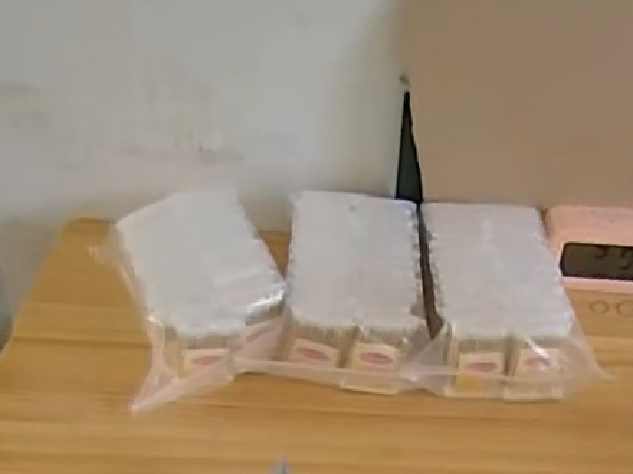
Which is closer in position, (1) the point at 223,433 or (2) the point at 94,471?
(2) the point at 94,471

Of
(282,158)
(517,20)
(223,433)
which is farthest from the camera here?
(282,158)

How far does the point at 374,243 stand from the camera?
2.692ft

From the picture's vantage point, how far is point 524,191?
86.5cm

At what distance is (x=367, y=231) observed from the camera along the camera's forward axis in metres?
0.832

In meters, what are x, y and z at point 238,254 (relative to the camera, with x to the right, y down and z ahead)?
(-0.072, 0.017, 0.784)

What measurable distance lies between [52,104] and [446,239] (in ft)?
1.389

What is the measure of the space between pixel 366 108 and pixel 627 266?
0.320 metres

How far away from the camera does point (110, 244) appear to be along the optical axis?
33.90 inches

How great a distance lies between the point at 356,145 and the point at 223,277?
22.5cm

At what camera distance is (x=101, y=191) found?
3.005 ft

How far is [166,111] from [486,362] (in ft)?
1.337

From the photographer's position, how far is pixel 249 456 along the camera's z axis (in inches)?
27.61

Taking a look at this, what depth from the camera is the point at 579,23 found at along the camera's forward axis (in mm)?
780

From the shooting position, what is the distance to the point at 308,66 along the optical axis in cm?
84.4

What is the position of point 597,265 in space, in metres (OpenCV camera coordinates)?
(0.294, 0.029, 0.874)

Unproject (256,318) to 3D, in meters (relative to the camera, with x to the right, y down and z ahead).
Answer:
(-0.051, 0.070, 0.731)

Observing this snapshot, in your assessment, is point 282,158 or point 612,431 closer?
point 612,431

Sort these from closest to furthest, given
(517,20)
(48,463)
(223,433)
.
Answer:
(48,463), (223,433), (517,20)

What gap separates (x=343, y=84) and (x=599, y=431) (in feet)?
1.354

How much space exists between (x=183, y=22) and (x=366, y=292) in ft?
1.039

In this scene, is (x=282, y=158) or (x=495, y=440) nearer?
(x=495, y=440)

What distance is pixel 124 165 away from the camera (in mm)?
904
